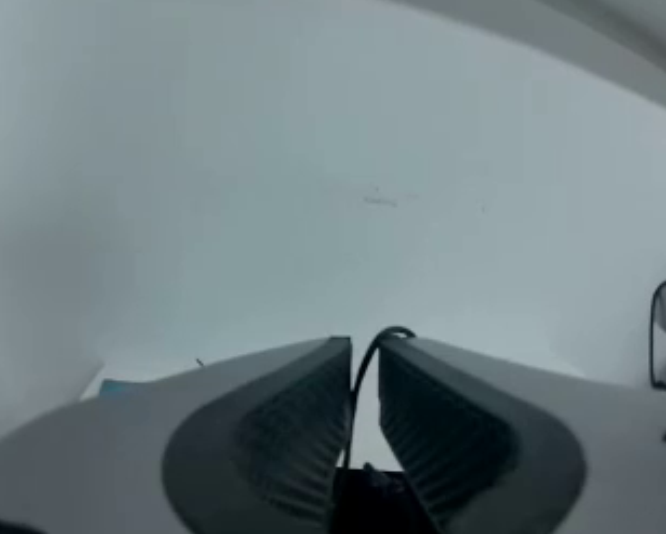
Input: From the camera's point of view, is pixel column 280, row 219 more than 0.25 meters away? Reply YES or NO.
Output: YES
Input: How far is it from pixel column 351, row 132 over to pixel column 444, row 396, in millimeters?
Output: Just about 349 millimeters.
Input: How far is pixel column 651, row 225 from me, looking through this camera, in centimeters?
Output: About 53.0 centimeters.
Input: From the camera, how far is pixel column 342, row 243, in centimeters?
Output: It's about 42.3 centimeters away.
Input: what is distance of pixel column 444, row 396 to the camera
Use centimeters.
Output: About 8.3 centimeters.
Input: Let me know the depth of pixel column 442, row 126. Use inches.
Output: The depth is 15.1 inches.
